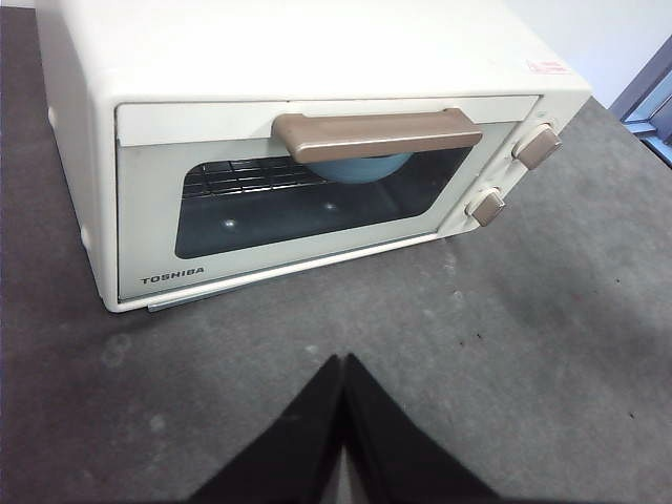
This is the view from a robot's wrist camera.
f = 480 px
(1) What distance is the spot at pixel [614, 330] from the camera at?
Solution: 53.3 cm
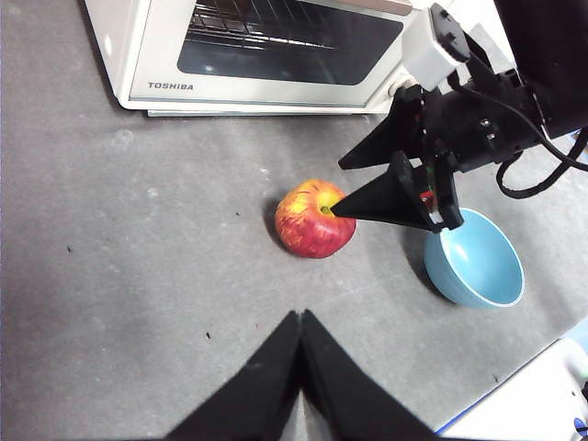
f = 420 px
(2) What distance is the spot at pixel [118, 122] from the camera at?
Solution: 39.6 cm
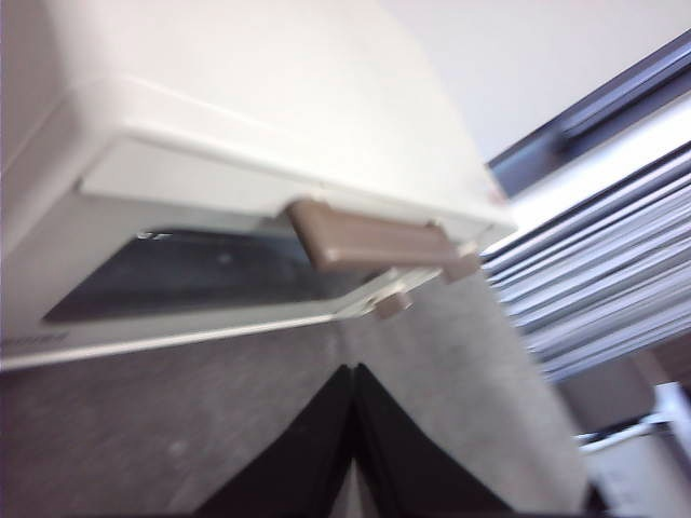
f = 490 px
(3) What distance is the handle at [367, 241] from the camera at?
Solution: 20.4 cm
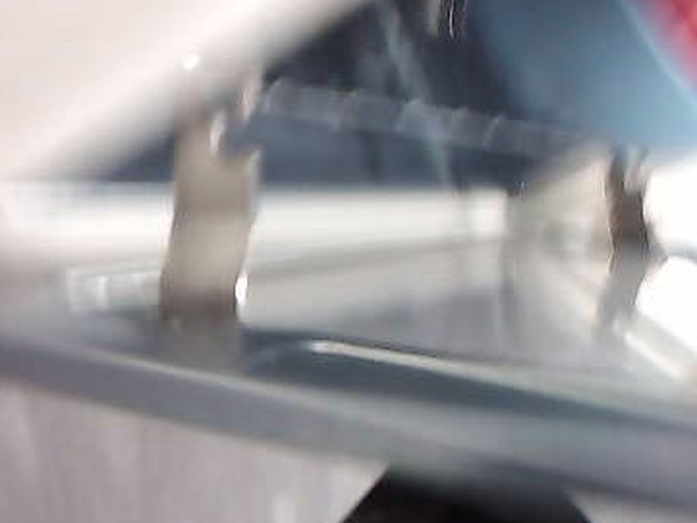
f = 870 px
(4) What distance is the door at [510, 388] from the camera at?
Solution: 10.0 cm
